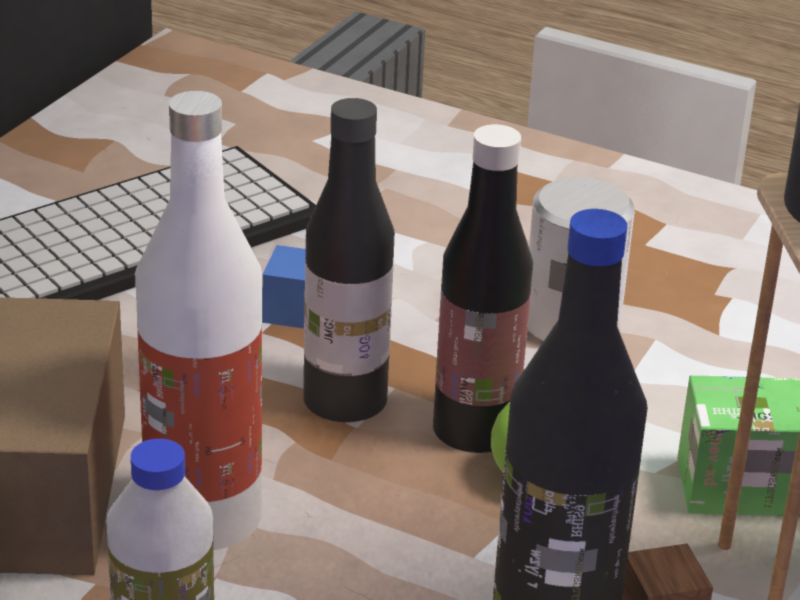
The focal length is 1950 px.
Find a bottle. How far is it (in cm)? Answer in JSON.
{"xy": [203, 327], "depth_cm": 115.0}
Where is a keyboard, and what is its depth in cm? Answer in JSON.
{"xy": [121, 226], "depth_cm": 153.9}
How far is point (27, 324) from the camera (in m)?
1.278
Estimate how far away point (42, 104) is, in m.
1.773
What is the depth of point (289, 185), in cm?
160.9
